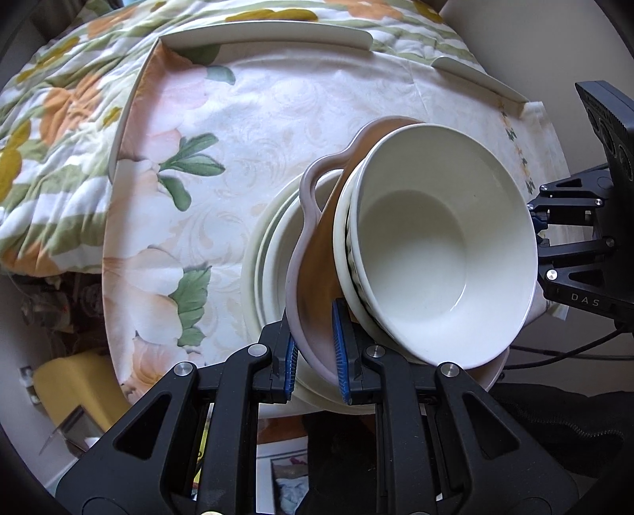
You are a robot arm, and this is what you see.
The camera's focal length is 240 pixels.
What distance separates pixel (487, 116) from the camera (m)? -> Approximately 0.309 m
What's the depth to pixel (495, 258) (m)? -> Approximately 0.123 m
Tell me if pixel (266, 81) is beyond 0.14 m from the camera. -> Yes
